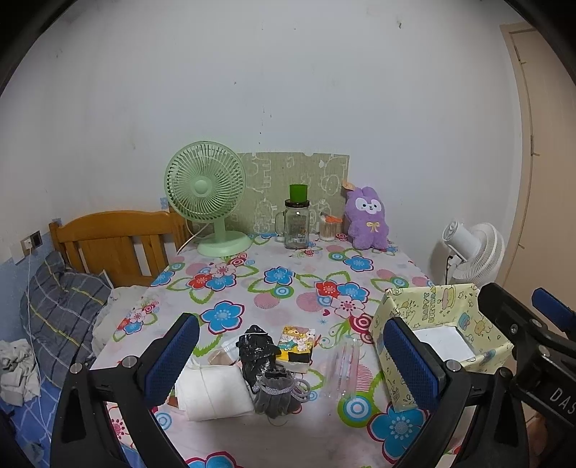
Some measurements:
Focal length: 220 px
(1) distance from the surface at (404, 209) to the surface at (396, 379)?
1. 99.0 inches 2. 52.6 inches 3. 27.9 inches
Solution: 3
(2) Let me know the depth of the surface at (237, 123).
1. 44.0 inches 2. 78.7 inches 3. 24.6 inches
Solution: 3
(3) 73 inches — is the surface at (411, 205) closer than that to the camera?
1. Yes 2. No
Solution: 1
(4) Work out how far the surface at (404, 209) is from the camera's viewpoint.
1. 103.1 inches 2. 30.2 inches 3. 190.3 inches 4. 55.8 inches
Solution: 2
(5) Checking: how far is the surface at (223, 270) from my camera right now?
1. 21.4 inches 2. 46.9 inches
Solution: 1
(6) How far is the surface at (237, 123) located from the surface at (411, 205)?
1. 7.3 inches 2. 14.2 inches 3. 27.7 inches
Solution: 3
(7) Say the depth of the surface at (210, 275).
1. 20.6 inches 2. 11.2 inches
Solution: 1
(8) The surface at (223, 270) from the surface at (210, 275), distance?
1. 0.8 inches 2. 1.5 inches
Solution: 2
